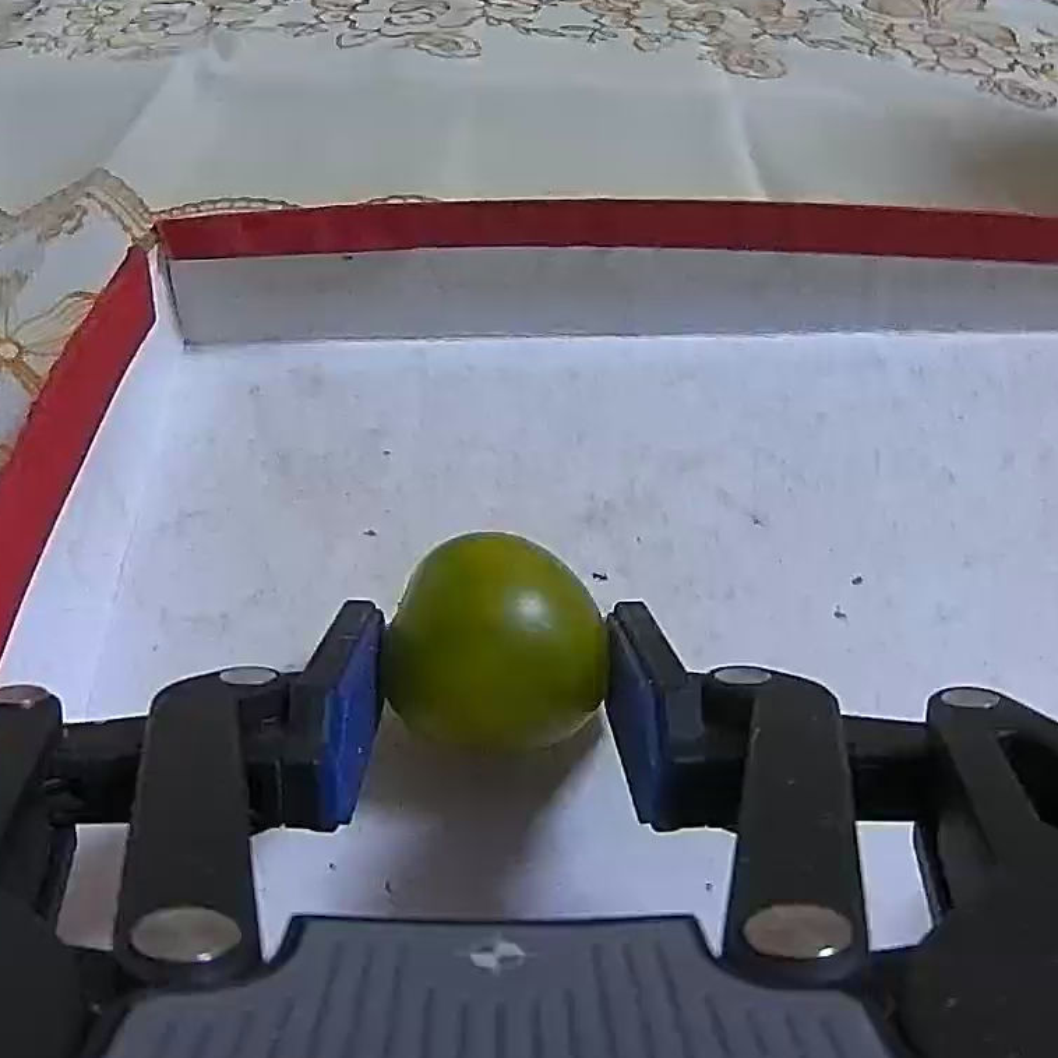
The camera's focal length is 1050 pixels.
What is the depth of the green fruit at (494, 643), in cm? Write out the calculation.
Real span ~ 3.1 cm
Opposite edges: (494, 532), (494, 750)
Span in the image = 750 - 532 = 218 px
Distance from the camera = focal length * real span / span in the image = 1050 * 3.1 / 218 = 14.9 cm
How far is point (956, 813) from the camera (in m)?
0.079
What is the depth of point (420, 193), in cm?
31.3
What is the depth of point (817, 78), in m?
0.390
